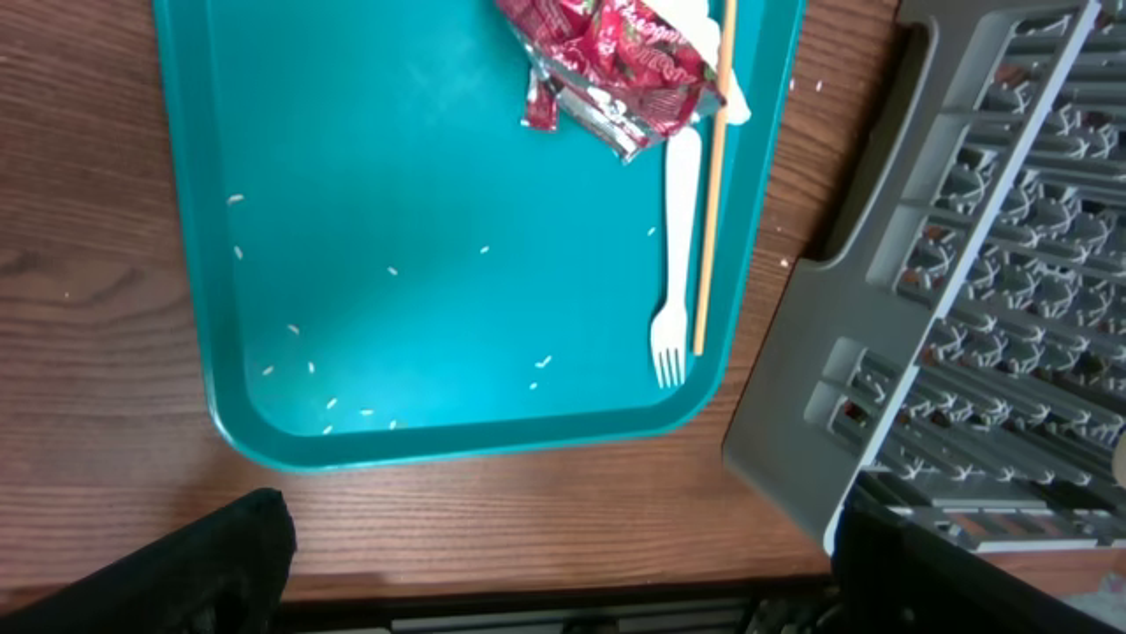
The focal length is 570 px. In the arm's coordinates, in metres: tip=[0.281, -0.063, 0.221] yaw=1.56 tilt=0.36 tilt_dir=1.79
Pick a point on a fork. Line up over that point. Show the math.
Fork: at (678, 265)
Going straight down, the gripper lands at: (412, 230)
Gap right in the picture ≈ 0.153 m
Gap up in the picture ≈ -0.031 m
Picture right, in the arm's axes = (cos(yaw), sin(yaw)) = (cos(1.56), sin(1.56)) = (0.011, 1.000)
Picture up, in the arm's axes = (-sin(yaw), cos(yaw)) = (-1.000, 0.011)
Move = gap right × picture right + gap up × picture up = 0.153 × (0.011, 1.000) + (-0.031) × (-1.000, 0.011) = (0.033, 0.153) m
Goal = tip + move = (0.281, -0.063) + (0.033, 0.153) = (0.314, 0.090) m
Distance to move = √(0.033² + 0.153²) = 0.157 m
Lined up before the move (within 0.02 m)? 0.157 ≥ 0.02, so no
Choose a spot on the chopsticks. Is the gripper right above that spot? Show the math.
Chopsticks: at (711, 212)
Going straight down, the gripper lands at: (412, 230)
Gap right in the picture ≈ 0.173 m
Gap up in the picture ≈ 0.001 m
Picture right, in the arm's axes = (cos(yaw), sin(yaw)) = (cos(1.56), sin(1.56)) = (0.011, 1.000)
Picture up, in the arm's axes = (-sin(yaw), cos(yaw)) = (-1.000, 0.011)
Move = gap right × picture right + gap up × picture up = 0.173 × (0.011, 1.000) + 0.001 × (-1.000, 0.011) = (0.001, 0.173) m
Goal = tip + move = (0.281, -0.063) + (0.001, 0.173) = (0.282, 0.110) m
Distance to move = √(0.001² + 0.173²) = 0.173 m
Lined up (within 0.02 m)? 0.173 ≥ 0.02, so no
